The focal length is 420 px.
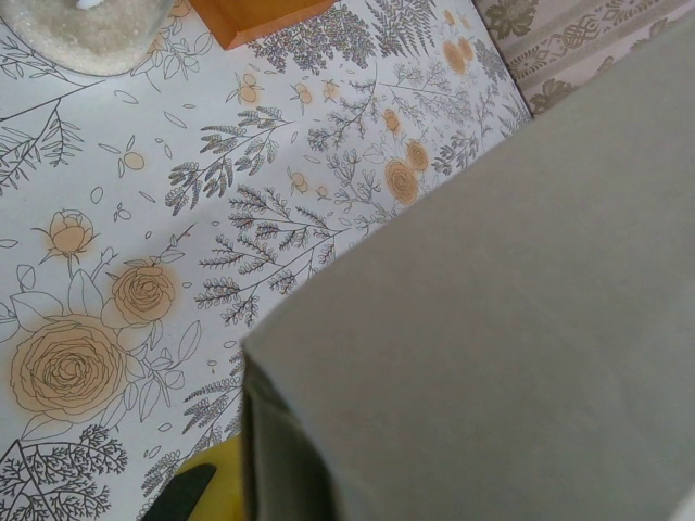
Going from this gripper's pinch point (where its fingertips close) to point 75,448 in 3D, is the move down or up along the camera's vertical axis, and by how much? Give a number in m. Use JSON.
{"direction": "down", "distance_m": 0.039}

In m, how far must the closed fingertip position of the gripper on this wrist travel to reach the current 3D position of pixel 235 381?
0.137

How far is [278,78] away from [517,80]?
0.475 m

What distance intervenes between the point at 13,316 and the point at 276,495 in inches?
6.14

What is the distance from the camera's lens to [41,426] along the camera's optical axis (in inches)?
6.23

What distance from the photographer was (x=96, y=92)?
7.88 inches

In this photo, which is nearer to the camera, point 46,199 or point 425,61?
point 46,199

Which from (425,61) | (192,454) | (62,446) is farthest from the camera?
(425,61)

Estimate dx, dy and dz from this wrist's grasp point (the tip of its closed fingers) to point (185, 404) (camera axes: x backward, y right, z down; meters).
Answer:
(-0.101, -0.079, 0.032)

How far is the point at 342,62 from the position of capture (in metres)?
0.334

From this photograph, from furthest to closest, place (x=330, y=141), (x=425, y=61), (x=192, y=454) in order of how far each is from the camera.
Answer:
(x=425, y=61)
(x=330, y=141)
(x=192, y=454)

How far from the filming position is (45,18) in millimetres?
175

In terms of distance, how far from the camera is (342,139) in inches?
12.31

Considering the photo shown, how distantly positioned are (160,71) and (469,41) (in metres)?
0.413

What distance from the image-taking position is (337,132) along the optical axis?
1.015ft

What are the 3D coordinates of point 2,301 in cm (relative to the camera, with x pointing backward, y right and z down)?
(-15.9, -13.2, 1.5)

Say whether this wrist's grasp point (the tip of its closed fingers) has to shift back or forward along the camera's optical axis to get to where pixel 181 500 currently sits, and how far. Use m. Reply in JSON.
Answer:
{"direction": "back", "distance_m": 0.038}

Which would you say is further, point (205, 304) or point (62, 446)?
point (205, 304)

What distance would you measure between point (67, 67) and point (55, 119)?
26mm

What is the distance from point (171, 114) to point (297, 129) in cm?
8.5

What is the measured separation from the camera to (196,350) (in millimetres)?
204

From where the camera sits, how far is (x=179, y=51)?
0.775 feet

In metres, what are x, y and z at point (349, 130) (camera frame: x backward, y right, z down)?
(-0.320, -0.002, -0.099)

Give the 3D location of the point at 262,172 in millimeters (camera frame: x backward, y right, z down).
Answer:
(-256, -54, -54)

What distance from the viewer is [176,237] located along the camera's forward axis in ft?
0.691

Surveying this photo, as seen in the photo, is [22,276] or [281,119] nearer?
[22,276]

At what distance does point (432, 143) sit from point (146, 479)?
1.118ft
